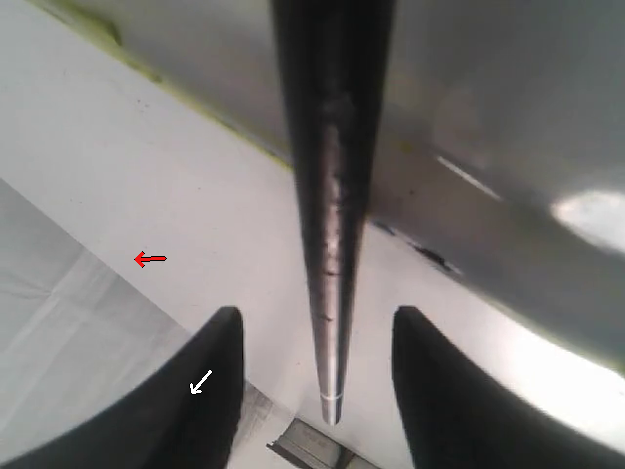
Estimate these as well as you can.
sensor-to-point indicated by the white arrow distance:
8.0 cm.
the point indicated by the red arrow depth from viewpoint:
37.5 cm.
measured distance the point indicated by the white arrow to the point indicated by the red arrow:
31.8 cm.
